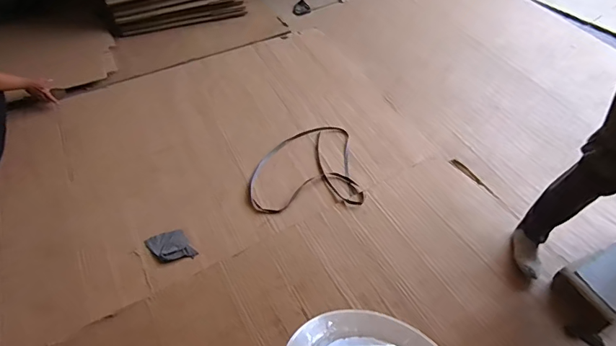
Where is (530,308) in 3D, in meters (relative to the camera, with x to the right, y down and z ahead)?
(0.732, 0.445, 1.376)

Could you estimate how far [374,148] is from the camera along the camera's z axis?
177.4 cm

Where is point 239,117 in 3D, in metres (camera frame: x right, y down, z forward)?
(-0.296, -0.242, 1.813)

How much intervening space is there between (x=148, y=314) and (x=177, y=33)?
1415 mm

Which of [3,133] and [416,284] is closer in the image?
[416,284]

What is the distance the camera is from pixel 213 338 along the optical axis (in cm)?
129.9

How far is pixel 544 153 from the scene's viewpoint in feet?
5.330

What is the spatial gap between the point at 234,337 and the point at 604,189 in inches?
47.20

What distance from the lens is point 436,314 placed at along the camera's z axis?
4.322ft

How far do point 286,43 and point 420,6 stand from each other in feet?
2.762

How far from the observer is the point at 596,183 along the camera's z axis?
4.067 feet

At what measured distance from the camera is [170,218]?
156.7 centimetres

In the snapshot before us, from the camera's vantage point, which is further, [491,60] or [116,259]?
[491,60]

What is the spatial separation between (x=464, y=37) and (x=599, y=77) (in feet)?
2.131

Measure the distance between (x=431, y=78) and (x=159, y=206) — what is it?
1369 mm

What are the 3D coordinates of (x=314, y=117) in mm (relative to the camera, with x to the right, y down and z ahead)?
(27, -248, 1851)

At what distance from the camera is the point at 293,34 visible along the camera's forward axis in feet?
7.251

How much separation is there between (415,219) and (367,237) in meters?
0.194

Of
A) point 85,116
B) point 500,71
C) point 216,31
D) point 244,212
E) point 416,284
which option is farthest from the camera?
point 216,31

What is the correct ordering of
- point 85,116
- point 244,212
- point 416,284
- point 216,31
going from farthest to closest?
point 216,31
point 85,116
point 244,212
point 416,284

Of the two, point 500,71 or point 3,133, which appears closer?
point 3,133

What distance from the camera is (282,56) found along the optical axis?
81.01 inches

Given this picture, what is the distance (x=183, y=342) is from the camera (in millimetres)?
1292
